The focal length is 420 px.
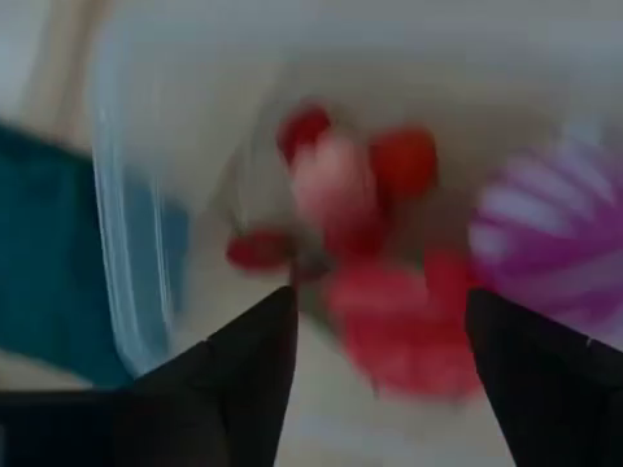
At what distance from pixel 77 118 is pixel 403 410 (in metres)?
0.188

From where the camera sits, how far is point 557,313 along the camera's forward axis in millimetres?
116

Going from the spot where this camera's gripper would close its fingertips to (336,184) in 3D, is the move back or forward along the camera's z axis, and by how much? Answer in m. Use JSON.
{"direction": "forward", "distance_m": 0.025}

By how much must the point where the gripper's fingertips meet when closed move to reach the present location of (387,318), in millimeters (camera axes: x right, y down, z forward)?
(4, 5, 16)

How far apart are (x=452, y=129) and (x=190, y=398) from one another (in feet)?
0.389

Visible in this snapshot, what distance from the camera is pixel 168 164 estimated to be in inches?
7.00

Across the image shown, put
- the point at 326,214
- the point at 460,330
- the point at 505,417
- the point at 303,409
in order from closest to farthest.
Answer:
1. the point at 505,417
2. the point at 460,330
3. the point at 326,214
4. the point at 303,409

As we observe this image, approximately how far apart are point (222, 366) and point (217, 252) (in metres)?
0.119

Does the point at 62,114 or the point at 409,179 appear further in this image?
the point at 62,114

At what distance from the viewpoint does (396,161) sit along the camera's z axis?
13.2 cm

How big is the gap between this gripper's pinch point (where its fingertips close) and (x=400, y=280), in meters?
0.018

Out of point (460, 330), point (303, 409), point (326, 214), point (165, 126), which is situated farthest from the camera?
point (303, 409)

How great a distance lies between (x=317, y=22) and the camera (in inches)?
5.59

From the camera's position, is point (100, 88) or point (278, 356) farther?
point (100, 88)

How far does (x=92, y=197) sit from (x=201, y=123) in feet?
0.180

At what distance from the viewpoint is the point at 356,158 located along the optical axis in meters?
0.132

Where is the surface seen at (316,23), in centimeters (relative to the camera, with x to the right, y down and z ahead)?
(0.2, -7.1, 14.2)

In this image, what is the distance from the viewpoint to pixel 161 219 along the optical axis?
0.606 feet

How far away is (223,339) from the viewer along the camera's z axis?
7.7 centimetres

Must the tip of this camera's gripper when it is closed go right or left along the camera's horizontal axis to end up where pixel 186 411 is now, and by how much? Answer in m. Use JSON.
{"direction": "left", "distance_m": 0.034}

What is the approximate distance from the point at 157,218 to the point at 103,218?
2.1 centimetres

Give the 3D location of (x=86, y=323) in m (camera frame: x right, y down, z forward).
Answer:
(-0.102, 0.041, 0.199)

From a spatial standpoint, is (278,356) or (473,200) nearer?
(278,356)

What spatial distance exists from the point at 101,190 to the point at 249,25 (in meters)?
0.090

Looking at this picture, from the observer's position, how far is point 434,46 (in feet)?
0.437

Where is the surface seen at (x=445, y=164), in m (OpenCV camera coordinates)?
(0.047, -0.024, 0.143)

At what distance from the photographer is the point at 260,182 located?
16.7cm
